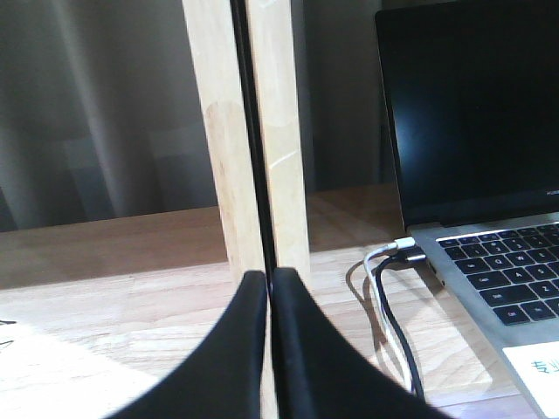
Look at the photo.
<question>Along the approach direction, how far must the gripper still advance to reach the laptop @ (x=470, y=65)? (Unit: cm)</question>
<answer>The fingertips would come level with the laptop @ (x=470, y=65) after a forward move of 33.5 cm.</answer>
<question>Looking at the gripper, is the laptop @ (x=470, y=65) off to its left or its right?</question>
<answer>Relative to the gripper, the laptop @ (x=470, y=65) is on the right.</answer>
